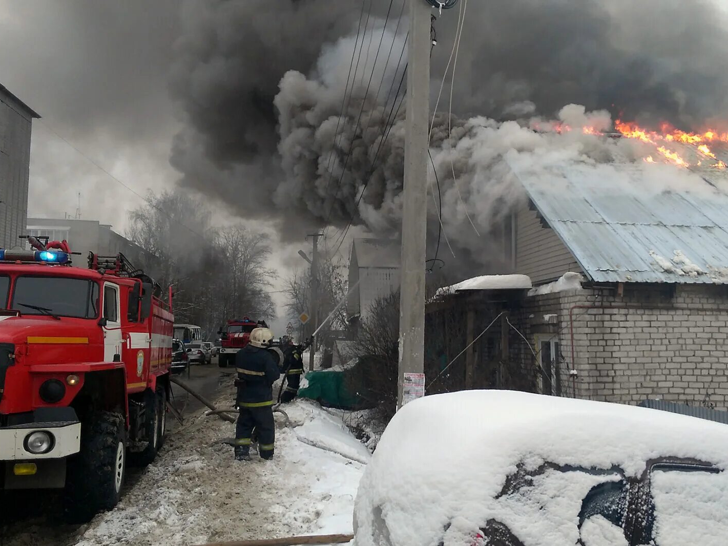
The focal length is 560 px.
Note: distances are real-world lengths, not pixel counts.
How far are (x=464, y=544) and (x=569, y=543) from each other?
0.43 meters

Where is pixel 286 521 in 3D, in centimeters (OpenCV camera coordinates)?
(-68, 218, 486)

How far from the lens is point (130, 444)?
6.43 m

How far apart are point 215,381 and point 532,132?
12687 millimetres

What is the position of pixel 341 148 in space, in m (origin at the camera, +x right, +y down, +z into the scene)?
(-0.54, -3.05, 13.62)

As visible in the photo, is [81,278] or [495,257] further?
[495,257]

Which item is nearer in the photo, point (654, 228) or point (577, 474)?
point (577, 474)

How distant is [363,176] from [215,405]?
624cm

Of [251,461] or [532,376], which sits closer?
[251,461]

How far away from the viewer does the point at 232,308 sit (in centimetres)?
4216

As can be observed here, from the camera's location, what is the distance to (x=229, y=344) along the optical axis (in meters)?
25.3

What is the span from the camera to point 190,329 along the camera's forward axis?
25586mm

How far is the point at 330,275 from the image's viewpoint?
3008cm

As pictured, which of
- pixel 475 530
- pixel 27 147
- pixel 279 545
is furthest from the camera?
pixel 27 147

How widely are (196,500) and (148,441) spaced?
184cm

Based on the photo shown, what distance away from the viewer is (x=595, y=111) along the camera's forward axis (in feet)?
46.2

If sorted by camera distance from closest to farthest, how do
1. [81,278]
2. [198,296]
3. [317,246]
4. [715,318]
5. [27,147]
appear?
[81,278]
[715,318]
[27,147]
[317,246]
[198,296]

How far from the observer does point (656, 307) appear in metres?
8.94

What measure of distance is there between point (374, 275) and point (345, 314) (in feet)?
10.3

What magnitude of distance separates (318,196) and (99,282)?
9.01 metres

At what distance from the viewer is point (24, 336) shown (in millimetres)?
4553

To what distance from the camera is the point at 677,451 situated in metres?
2.53

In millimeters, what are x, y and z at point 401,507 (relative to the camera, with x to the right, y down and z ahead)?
(168, 1041, 2467)
